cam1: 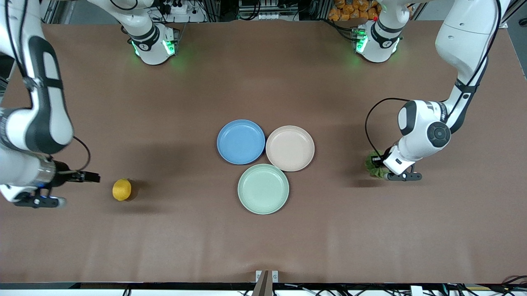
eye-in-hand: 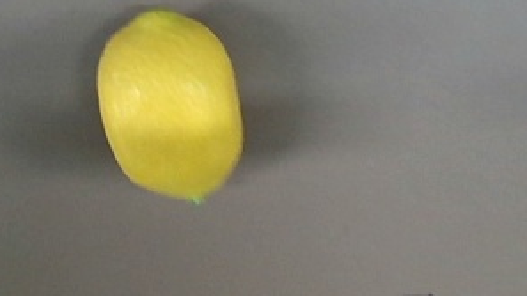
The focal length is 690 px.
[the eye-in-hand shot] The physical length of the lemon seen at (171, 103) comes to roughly 84 mm.
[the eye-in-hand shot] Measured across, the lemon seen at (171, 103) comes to 59 mm.
